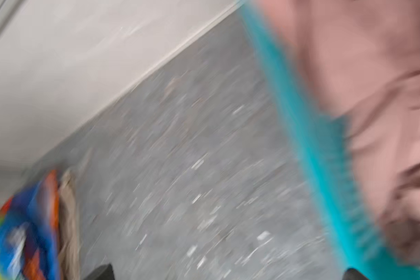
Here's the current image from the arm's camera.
<question>The dusty pink shorts at x=413, y=82, left of the hand or right of it?</question>
<answer>Right.</answer>
<question>how much further does the gripper need to advance to be level with the dusty pink shorts at x=413, y=82</question>
<answer>5.6 inches.</answer>
<question>Please say if the teal basket at x=323, y=159 is on the left or right of the tool.</question>
<answer>Right.</answer>
<question>How far does the TCP still need to travel forward to reach the level of the teal basket at x=323, y=159?</question>
<answer>4.1 inches.</answer>
<question>Homework: in the wrist camera image, how far above or below the gripper axis is the dusty pink shorts at x=413, y=82?</question>
<answer>Up 1.6 inches.</answer>
